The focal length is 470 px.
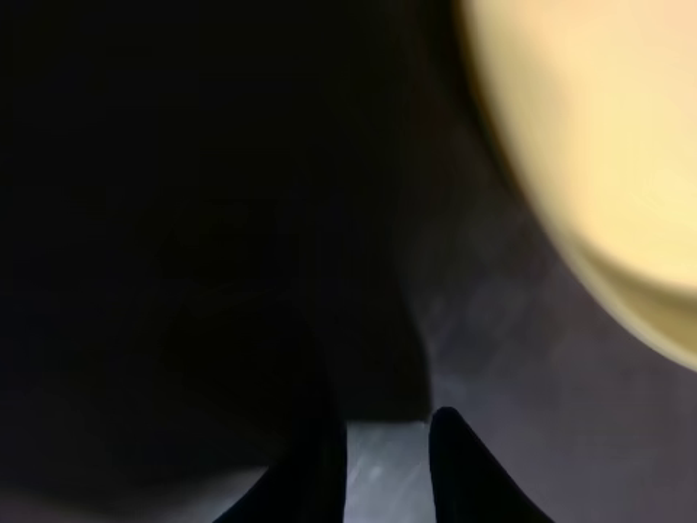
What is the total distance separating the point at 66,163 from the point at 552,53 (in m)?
0.09

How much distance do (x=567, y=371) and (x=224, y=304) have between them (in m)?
0.08

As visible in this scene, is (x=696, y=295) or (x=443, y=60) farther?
(x=696, y=295)

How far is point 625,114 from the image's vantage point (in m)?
0.09

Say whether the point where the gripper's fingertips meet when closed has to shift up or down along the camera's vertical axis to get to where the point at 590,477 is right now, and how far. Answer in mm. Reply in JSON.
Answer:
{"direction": "down", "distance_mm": 20}

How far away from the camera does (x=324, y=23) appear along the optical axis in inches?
3.17

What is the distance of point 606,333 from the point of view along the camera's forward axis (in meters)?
0.10

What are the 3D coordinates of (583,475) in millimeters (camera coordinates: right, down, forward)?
(58, 53, 112)

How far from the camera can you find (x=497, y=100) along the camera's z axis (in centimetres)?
8.8

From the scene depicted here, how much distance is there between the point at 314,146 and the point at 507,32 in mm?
43

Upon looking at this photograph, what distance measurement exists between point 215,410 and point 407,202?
53 millimetres

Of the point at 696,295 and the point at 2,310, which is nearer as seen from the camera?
the point at 2,310

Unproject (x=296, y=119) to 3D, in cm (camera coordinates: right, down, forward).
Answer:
(-0.9, -2.4, 8.3)

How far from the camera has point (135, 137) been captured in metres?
0.08

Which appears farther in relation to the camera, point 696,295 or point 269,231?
point 696,295

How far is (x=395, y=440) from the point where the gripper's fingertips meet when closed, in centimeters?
0.6

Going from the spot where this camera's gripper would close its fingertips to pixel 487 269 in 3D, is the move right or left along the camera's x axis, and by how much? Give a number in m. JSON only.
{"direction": "right", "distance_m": 0.021}

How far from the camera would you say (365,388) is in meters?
0.10

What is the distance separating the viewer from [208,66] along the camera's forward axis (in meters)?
0.08

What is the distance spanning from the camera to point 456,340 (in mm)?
97

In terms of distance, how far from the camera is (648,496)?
118mm

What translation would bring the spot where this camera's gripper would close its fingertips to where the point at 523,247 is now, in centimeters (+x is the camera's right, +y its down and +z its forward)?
(2.9, -3.7, 0.1)

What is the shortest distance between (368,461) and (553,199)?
6.7 cm

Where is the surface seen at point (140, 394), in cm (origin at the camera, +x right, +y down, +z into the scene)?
(-3.7, 2.4, 8.7)

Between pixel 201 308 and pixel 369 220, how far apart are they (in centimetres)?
3.4
